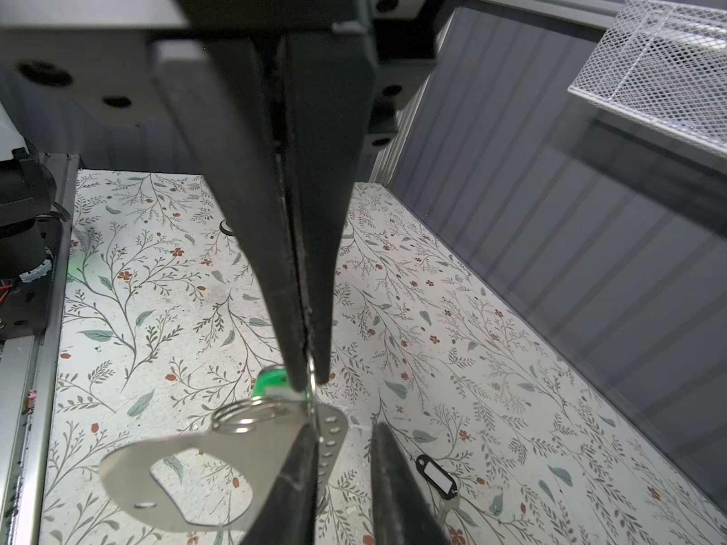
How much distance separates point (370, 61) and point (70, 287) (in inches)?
18.54

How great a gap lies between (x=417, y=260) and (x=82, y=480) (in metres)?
0.586

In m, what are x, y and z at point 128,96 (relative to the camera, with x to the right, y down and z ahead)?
(-0.056, -0.039, 0.069)

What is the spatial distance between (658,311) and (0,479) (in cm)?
80.4

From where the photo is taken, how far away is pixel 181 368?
336 millimetres

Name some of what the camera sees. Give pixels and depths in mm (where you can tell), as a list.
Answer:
- keyring [163,453]
- coiled split ring [247,414]
- black-tagged key [436,476]: 347 mm

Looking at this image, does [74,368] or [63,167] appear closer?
[74,368]

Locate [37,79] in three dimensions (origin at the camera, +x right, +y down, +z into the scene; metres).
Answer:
(-0.066, -0.037, 0.057)

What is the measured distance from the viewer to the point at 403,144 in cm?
90.8

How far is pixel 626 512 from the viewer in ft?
1.317

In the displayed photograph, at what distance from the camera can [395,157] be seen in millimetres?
930

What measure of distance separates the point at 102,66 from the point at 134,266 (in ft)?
1.458

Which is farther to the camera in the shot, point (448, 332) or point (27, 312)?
point (448, 332)

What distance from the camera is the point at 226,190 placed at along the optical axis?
0.209 ft

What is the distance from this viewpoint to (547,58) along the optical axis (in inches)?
23.21

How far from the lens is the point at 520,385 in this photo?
0.500 metres

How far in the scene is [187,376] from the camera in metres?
0.332

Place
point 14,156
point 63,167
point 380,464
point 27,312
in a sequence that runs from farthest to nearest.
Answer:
point 63,167 → point 27,312 → point 14,156 → point 380,464
